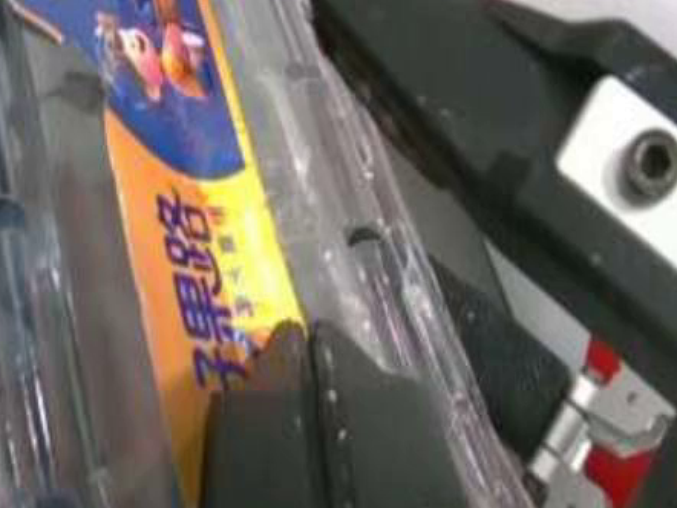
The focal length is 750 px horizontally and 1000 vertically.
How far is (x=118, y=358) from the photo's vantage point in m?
0.119

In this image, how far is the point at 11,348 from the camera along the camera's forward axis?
0.117m

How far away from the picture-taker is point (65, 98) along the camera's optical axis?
0.129 metres

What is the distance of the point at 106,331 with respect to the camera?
120 millimetres

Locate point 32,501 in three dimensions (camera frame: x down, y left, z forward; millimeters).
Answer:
(30, 49, 115)

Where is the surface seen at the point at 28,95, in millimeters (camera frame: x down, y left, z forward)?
(-21, 55, 128)

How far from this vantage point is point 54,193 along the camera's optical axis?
125mm

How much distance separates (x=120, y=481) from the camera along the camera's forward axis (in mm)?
116

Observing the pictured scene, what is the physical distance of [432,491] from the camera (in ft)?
0.329

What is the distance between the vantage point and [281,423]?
10.8 cm

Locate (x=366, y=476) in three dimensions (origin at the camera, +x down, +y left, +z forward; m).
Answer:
(0.023, -0.004, 0.101)

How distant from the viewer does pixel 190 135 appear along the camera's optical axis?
0.139 metres
